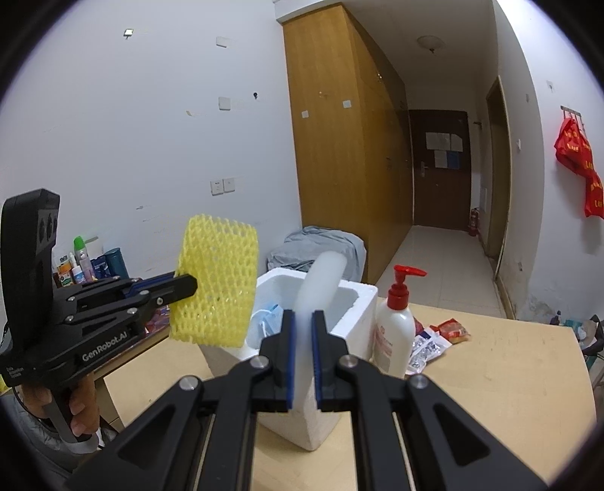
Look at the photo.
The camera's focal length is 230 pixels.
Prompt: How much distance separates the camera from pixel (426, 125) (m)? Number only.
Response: 2.99

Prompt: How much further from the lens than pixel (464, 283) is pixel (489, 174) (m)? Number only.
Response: 0.31

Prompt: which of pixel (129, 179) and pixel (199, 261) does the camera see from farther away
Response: pixel (129, 179)

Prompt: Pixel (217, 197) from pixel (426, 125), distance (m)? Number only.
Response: 3.60

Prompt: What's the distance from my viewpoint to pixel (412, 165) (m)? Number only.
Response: 3.41

